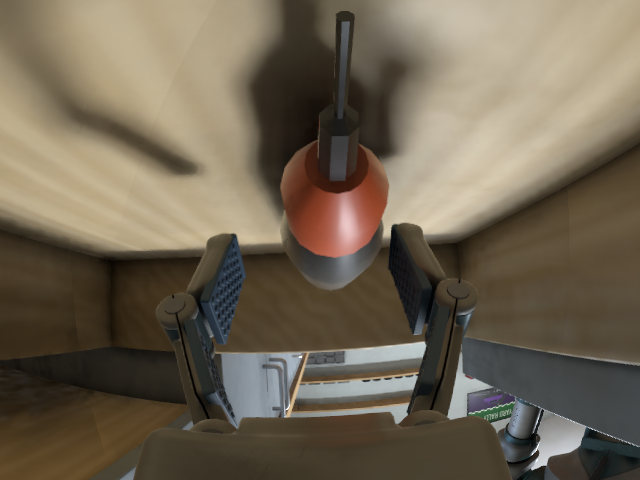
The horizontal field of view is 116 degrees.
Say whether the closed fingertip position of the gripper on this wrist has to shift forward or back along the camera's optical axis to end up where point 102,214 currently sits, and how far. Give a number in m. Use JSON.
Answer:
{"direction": "forward", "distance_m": 0.035}

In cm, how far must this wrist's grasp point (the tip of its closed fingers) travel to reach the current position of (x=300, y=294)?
21.4

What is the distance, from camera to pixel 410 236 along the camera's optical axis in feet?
0.414

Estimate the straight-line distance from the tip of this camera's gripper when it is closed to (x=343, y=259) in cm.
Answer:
2.2

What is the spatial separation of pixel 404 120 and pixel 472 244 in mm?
254

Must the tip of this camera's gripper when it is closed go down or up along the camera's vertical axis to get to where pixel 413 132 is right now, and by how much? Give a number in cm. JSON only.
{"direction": "up", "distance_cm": 4.9}

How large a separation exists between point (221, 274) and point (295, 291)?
232 millimetres

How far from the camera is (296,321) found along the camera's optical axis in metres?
0.337

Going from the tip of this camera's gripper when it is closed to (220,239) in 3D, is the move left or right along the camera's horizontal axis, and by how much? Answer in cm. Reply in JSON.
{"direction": "left", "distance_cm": 4.0}

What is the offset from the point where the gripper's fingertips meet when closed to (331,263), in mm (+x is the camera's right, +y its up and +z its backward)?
(6, 1, 16)

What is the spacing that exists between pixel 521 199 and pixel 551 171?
0.053 meters

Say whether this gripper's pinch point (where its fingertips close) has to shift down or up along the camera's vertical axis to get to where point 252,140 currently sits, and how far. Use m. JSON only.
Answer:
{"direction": "up", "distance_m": 0.046}

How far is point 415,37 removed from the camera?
0.202 feet

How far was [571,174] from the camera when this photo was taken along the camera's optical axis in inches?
5.56

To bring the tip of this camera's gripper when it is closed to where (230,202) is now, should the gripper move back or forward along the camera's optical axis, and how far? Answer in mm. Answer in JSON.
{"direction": "forward", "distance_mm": 37}

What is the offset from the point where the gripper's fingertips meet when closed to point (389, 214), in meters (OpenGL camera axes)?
(0.050, 0.028, -0.080)

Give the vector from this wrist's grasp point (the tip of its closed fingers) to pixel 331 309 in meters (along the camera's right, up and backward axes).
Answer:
(0.014, -0.066, -0.203)

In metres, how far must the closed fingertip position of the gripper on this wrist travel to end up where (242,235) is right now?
0.136

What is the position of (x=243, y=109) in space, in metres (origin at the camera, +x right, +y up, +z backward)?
(-0.023, 0.039, -0.089)

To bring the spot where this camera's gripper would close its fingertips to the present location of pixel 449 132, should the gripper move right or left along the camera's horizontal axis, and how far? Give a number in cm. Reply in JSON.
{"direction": "right", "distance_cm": 5.0}
